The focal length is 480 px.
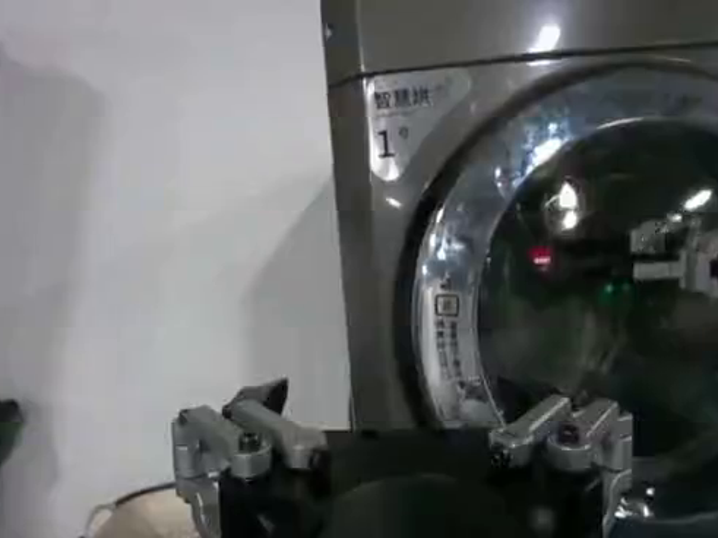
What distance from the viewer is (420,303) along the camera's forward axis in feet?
1.835

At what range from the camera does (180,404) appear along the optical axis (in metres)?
1.351

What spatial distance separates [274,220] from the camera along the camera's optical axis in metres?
1.353

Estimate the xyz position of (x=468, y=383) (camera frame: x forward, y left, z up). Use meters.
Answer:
(0.555, -0.128, -0.133)

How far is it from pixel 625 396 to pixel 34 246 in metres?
1.496

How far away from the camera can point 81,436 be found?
1.362 meters

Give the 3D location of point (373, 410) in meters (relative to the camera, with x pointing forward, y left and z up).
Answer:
(0.601, -0.019, -0.176)

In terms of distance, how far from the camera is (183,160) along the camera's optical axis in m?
1.368

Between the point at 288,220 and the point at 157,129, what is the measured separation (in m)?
0.456

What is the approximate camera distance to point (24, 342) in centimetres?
137.5

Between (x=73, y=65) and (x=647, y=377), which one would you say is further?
(x=73, y=65)

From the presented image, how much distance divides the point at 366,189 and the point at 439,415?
0.911 feet

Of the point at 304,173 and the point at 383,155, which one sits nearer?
the point at 383,155

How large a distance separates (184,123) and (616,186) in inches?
45.95

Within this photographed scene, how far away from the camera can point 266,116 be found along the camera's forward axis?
1.361 m

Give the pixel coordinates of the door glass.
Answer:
(550, 353)

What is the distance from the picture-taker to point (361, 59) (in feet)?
1.878
